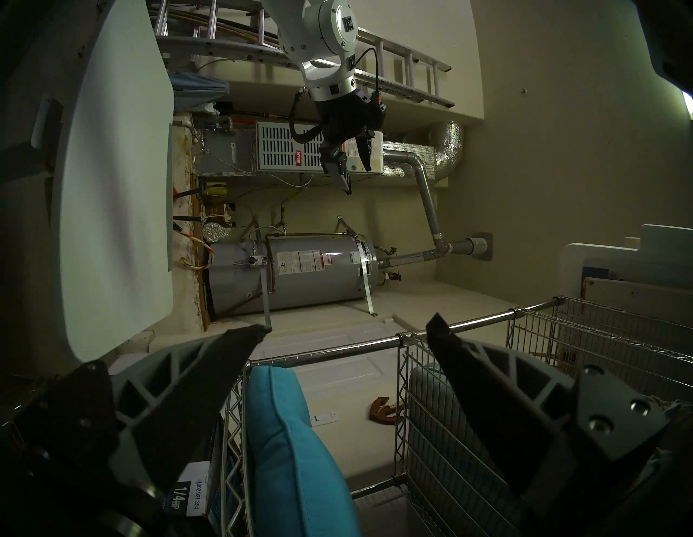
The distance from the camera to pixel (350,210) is 2.83m.
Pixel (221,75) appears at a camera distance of 1.60m.
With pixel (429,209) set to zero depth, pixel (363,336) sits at -0.50m.
